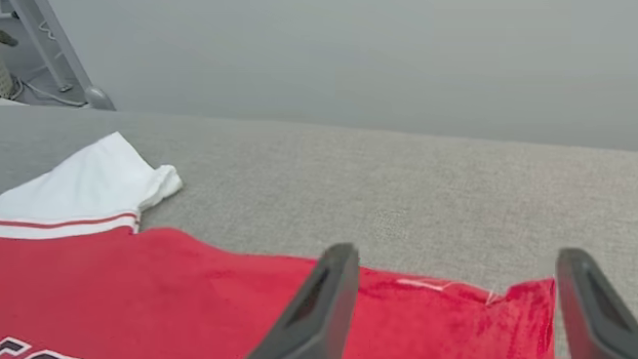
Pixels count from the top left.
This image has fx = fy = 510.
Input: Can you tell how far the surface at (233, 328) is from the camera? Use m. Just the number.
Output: 0.282
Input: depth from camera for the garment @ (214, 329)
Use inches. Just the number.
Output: 11.3
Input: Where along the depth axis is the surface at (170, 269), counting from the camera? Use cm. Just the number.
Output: 33.2
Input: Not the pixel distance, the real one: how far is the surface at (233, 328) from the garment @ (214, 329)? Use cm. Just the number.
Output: 1.1
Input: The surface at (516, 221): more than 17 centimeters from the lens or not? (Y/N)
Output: Y
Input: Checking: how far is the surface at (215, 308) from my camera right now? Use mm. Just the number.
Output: 297
